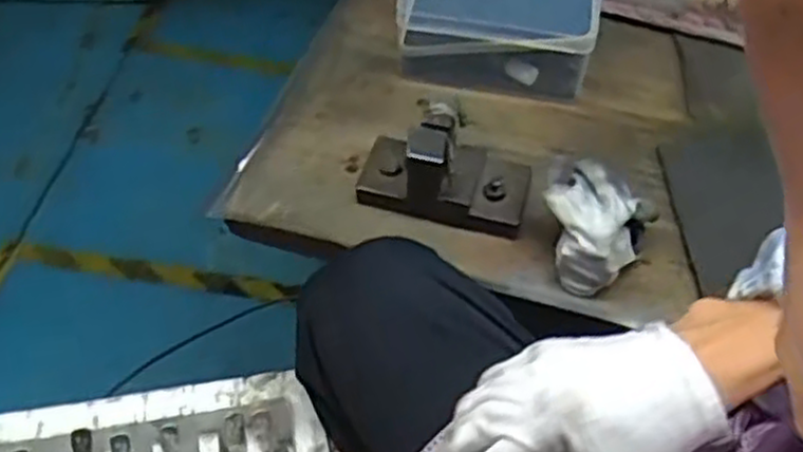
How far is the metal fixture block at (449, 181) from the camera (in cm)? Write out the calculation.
Edges: (370, 151), (529, 190)
Actual size ≈ 12.9 cm
Apparent size = sqrt((529 - 370)^2 + (190 - 151)^2) = 164 px
Focal length ≈ 810 px
Depth = focal length * actual size / apparent size = 810 * 12.9 / 164 = 63.7 cm
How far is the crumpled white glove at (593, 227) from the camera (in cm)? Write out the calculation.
Edges: (588, 158), (588, 297)
Actual size ≈ 10.5 cm
Apparent size = 297 - 158 = 139 px
Depth = focal length * actual size / apparent size = 810 * 10.5 / 139 = 61.2 cm
